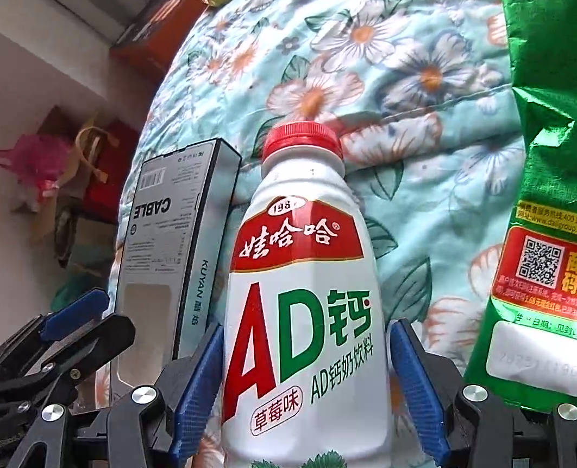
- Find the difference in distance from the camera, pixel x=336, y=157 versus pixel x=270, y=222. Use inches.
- Depth difference is 1.1 inches.
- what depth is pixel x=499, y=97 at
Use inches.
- Looks like 5.0 inches.
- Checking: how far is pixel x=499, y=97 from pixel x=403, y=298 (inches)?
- Roughly 4.2 inches.
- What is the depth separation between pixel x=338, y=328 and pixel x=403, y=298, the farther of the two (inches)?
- Approximately 1.5 inches.
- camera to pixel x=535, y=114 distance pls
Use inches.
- Roughly 3.9 inches.
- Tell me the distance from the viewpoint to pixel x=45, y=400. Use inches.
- The depth is 3.9 inches.
